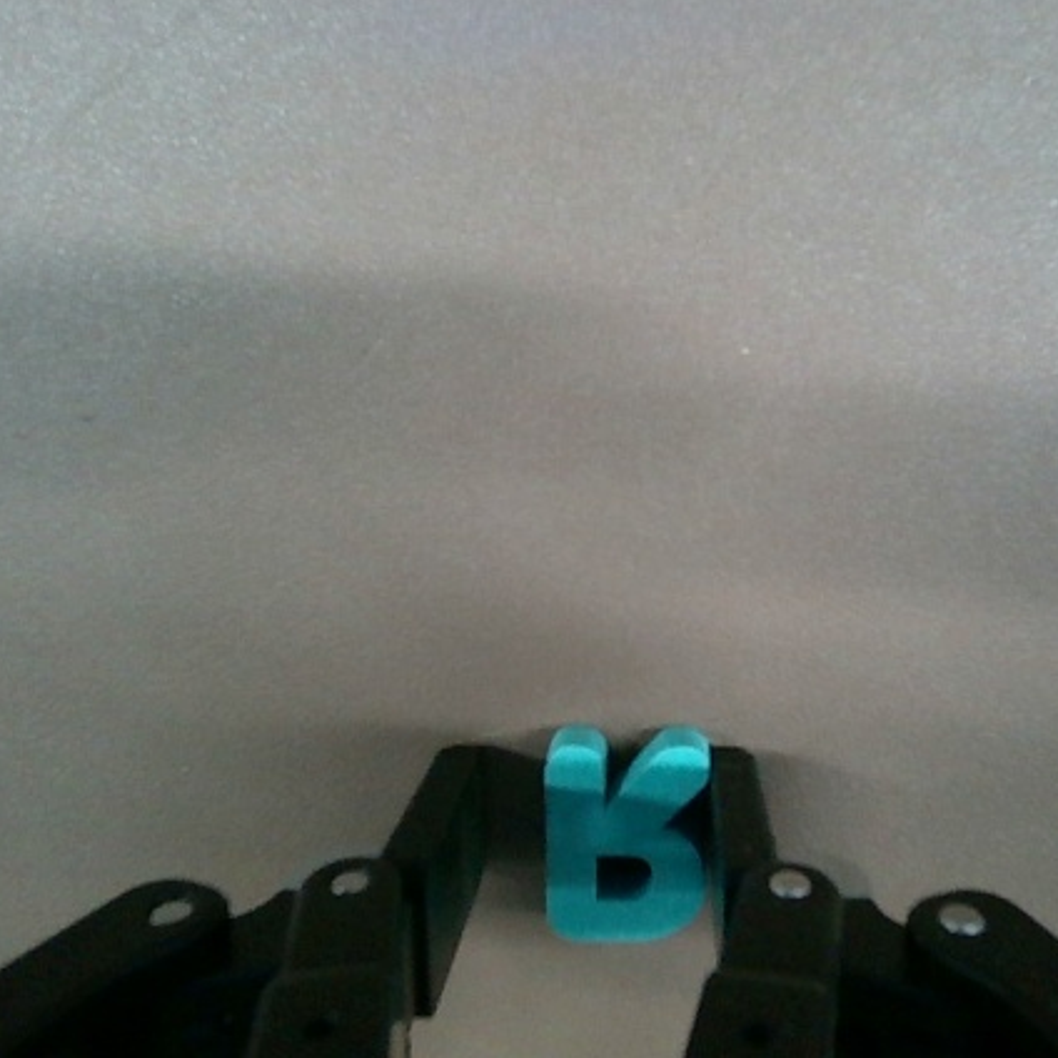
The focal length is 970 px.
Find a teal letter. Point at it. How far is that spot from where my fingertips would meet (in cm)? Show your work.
Where the fingertips would meet: at (598, 835), depth ≈ 16.4 cm
Teal letter: at (627, 837), depth ≈ 14.5 cm
Forward = object depth - fingertip depth = 14.5 - 16.4 = -1.9 cm
Right of the fingertips ≈ 0.6 cm
Down from the fingertips ≈ -0.7 cm
Distance = √(forward² + right² + down²) = √((-1.9)² + 0.6² + (-0.7)²) = 2.1 cm
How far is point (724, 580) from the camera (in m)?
0.147
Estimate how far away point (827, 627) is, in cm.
14.8
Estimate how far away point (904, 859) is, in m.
0.156
